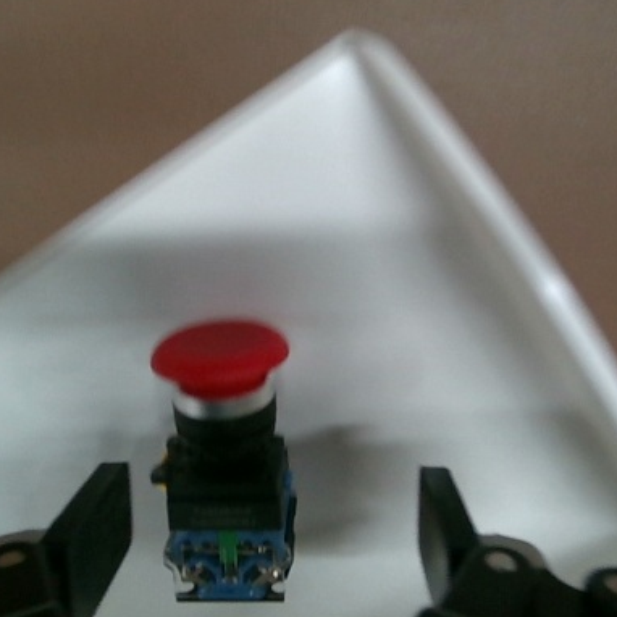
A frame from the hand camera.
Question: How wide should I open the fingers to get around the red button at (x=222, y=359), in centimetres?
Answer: roughly 3.7 centimetres

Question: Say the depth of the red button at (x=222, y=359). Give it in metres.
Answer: roughly 0.173 metres

